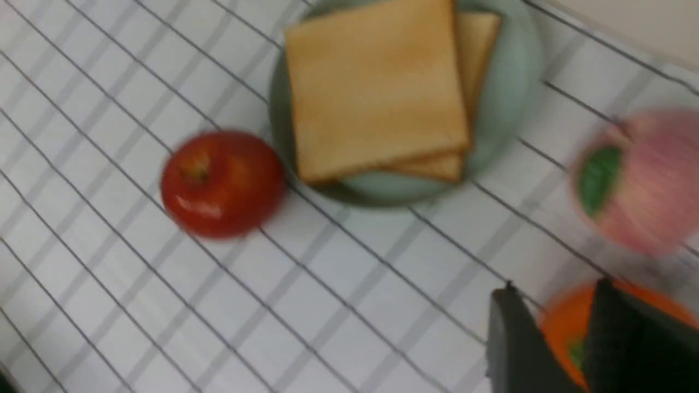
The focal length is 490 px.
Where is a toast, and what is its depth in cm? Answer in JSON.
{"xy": [372, 58], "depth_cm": 33.0}
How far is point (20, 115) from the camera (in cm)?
49.0
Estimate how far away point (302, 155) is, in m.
0.335
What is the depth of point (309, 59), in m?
0.346
